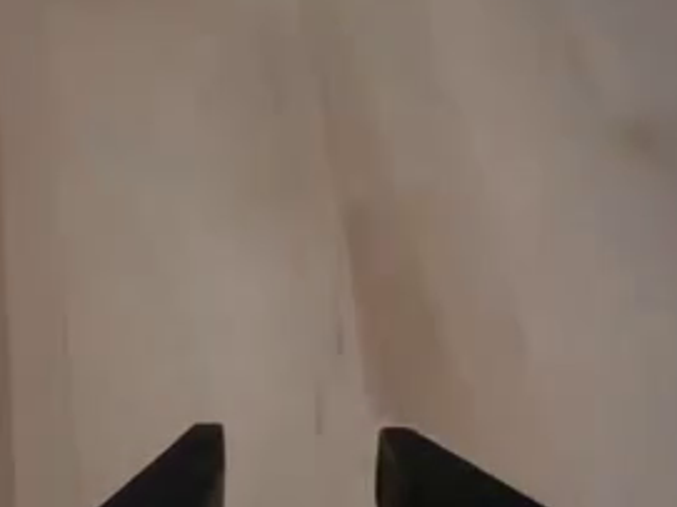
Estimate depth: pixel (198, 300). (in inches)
9.6 in
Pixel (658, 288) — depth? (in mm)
256 mm
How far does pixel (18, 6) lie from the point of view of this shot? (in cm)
28.5 cm
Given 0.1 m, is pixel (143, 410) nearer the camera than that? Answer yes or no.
no
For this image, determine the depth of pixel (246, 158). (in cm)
26.6 cm
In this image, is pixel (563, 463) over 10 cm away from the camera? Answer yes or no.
yes
